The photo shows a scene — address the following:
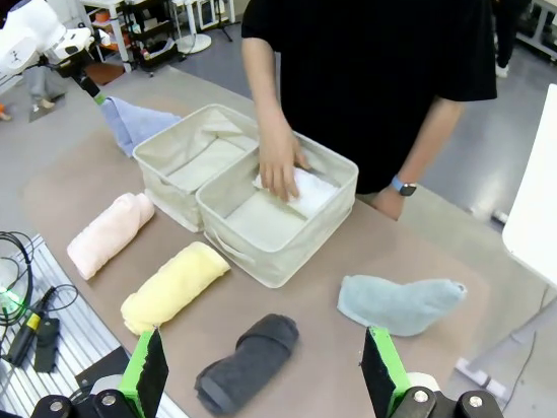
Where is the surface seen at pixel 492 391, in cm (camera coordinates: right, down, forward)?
(98.7, 81.2, 133.2)

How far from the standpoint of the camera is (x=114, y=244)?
0.749 meters

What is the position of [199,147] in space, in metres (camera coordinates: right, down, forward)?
(-0.213, -0.167, 0.973)

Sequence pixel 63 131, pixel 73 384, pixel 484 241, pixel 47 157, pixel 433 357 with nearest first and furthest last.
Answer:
pixel 433 357, pixel 73 384, pixel 484 241, pixel 47 157, pixel 63 131

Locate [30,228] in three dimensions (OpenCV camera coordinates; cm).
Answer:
(-154.9, 10.5, 194.3)

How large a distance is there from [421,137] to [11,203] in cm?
254.2

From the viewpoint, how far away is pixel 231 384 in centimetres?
53.1

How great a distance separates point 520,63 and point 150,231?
4275 mm

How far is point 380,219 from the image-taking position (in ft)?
2.700

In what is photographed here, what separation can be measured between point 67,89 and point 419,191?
3.162 metres

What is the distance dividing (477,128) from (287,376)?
2.592 m

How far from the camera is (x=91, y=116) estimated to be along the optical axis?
264.6 centimetres

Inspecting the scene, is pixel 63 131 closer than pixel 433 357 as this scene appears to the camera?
No

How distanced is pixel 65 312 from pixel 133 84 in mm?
2541

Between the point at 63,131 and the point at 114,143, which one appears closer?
the point at 114,143

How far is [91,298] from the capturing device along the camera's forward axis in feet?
2.331

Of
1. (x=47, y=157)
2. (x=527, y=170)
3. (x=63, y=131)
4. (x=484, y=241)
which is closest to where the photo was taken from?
(x=527, y=170)

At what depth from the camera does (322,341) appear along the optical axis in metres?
0.649

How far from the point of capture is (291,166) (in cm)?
73.1

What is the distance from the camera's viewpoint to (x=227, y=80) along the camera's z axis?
287.5cm

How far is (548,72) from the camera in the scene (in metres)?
3.229

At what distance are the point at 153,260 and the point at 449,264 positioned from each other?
0.652 meters
